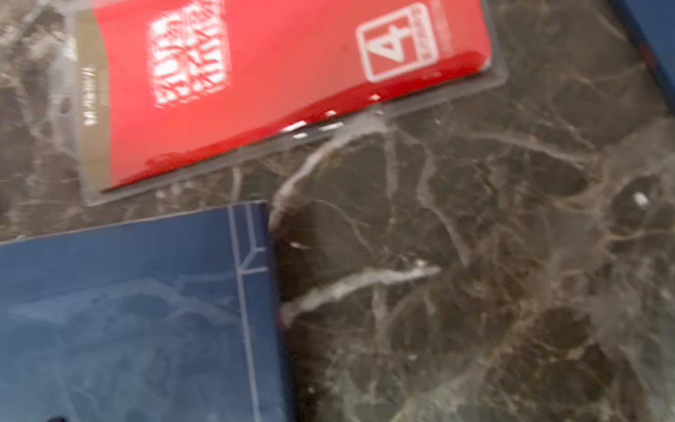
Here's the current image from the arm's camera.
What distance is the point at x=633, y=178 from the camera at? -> About 129 mm
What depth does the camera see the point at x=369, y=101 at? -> About 148 mm
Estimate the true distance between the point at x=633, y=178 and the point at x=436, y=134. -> About 51 mm
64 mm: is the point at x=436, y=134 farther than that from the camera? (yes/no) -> Yes
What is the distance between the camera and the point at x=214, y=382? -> About 140 mm
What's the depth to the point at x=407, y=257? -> About 150 mm
